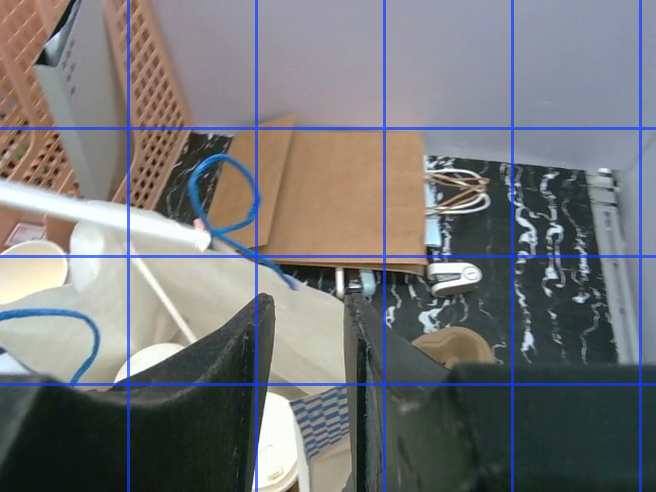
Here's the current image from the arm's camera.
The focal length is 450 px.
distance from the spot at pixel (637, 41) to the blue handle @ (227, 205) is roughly fifty-six centimetres
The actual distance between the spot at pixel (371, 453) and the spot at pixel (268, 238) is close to fifty-three centimetres.
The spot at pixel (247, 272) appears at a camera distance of thirty-four centimetres.
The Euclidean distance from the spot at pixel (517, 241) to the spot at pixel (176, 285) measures forty-seven centimetres.
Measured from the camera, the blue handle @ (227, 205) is sixty-four centimetres away.
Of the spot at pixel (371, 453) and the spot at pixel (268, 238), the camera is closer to the spot at pixel (371, 453).
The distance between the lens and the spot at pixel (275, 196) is sixty centimetres.
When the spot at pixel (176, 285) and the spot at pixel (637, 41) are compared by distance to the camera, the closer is the spot at pixel (176, 285).
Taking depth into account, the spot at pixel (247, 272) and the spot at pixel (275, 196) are twenty-seven centimetres apart.
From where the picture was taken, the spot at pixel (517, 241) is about sixty-four centimetres away.
